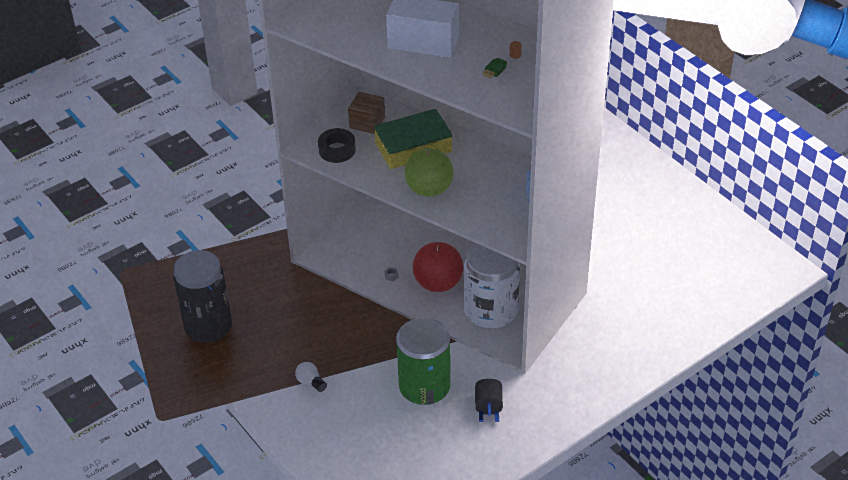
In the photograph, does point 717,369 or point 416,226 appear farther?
point 717,369

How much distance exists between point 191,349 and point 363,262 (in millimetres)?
300

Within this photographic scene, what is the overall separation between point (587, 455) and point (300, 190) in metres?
1.112

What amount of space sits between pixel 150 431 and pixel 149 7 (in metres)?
1.529

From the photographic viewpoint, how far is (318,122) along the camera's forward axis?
2.095 m

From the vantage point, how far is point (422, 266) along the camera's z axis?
2.115 m

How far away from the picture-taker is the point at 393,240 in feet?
7.334

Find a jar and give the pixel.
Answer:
(490, 287)

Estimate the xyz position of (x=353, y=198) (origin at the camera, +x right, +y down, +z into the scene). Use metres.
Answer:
(-0.114, -0.067, 2.299)

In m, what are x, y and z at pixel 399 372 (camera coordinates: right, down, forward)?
(-0.034, 0.186, 1.995)

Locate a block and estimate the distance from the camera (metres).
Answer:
[423,26], 1.812 metres

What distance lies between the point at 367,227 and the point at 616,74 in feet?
1.656

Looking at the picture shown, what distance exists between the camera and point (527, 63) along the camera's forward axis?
182.5cm

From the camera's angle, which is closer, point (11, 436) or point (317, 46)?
point (317, 46)

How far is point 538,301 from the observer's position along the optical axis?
1974 mm

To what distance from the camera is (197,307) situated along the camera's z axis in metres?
2.040

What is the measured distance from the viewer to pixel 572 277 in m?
2.066

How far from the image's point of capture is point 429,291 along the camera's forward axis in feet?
7.080

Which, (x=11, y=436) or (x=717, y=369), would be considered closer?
(x=717, y=369)
